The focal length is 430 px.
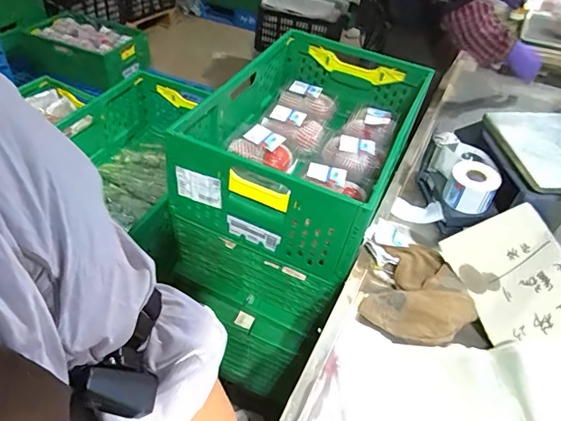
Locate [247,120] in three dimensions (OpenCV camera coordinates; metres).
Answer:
(-0.082, -0.221, 1.062)

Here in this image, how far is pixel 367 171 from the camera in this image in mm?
964

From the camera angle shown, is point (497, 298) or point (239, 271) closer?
point (497, 298)

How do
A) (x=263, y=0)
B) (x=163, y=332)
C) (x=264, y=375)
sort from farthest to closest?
(x=263, y=0)
(x=264, y=375)
(x=163, y=332)

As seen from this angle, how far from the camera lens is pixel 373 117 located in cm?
109.6

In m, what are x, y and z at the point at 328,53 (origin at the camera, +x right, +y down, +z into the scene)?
(0.123, -0.407, 1.144)

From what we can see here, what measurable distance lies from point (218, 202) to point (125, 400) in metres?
0.520

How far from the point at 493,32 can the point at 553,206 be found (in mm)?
561

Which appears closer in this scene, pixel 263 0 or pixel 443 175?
pixel 443 175

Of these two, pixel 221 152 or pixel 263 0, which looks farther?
pixel 263 0

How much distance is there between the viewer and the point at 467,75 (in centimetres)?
150.7

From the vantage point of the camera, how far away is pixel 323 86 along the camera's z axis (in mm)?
1207

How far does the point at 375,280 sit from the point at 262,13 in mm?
1897

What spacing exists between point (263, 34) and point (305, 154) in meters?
1.579

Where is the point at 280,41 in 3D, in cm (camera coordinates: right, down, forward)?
(-0.3, -43.4, 112.7)

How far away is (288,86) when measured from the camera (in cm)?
116.9

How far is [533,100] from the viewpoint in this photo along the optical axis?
138.6 cm

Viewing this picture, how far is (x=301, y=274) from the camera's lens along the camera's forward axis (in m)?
0.841

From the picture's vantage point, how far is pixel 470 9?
1.127 m

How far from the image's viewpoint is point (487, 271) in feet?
2.400

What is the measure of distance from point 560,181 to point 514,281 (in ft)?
1.030

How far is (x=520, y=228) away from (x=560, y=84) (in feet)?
3.005

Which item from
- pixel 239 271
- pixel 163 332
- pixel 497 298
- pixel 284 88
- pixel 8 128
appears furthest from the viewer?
pixel 284 88
